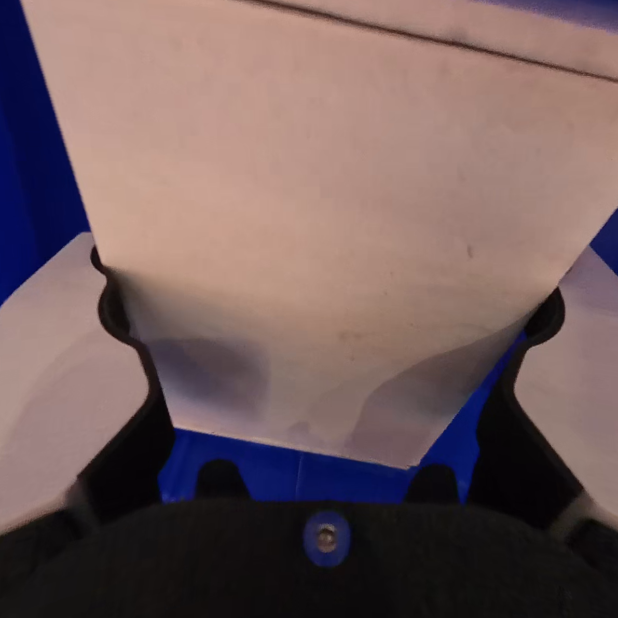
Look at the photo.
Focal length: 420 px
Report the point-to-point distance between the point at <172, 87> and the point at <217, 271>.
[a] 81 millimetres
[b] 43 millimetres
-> b
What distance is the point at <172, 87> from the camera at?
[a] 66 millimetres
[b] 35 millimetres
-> a
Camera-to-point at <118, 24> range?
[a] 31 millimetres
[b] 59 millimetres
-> b
